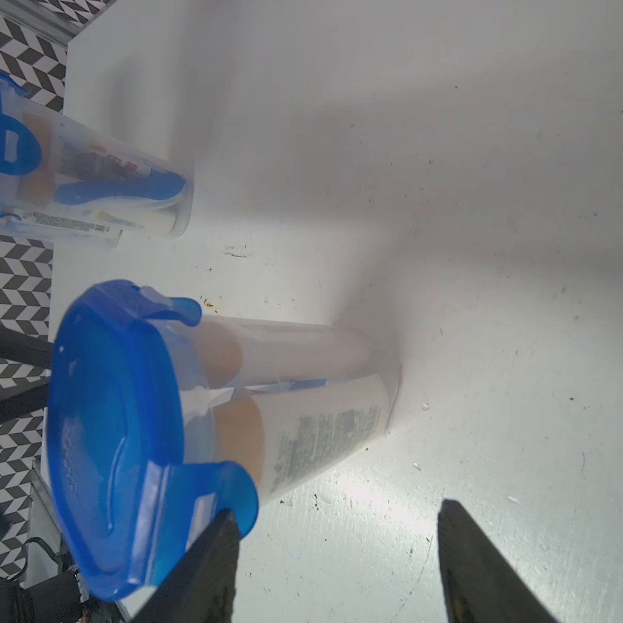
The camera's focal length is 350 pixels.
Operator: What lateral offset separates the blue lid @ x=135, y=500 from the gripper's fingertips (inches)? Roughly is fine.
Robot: Left by 2 inches.
